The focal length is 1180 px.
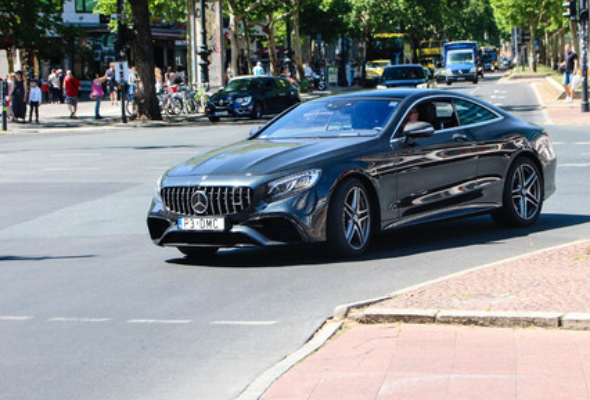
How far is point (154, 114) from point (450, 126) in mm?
30624

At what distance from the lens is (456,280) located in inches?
323

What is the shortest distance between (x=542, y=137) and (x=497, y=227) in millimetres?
1052

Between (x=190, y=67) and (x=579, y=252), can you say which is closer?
(x=579, y=252)

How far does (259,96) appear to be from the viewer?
137ft

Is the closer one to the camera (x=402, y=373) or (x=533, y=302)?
(x=402, y=373)

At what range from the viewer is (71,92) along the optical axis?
44.7m

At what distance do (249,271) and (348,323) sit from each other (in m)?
2.66

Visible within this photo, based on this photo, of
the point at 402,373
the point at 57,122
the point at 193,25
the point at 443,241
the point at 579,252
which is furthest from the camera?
the point at 193,25

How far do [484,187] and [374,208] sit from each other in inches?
61.7

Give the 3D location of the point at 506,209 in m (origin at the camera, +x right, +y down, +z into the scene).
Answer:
(2.09, 0.10, 11.65)

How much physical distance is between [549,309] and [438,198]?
3.92 metres

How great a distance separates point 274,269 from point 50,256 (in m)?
2.39

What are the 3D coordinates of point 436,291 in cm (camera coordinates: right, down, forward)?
(94, 60, 777)

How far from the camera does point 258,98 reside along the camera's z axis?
137 ft

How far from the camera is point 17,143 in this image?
101 feet

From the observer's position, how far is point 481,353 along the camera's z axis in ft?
20.6

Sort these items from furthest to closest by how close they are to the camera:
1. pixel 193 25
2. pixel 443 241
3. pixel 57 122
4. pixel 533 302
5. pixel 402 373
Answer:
1. pixel 193 25
2. pixel 57 122
3. pixel 443 241
4. pixel 533 302
5. pixel 402 373

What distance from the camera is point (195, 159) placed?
10.4m

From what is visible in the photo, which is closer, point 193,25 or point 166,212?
point 166,212

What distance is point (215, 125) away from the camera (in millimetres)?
39105

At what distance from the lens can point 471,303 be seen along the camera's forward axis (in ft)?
23.9

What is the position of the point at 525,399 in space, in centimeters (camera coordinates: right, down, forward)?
(105, 91, 539)
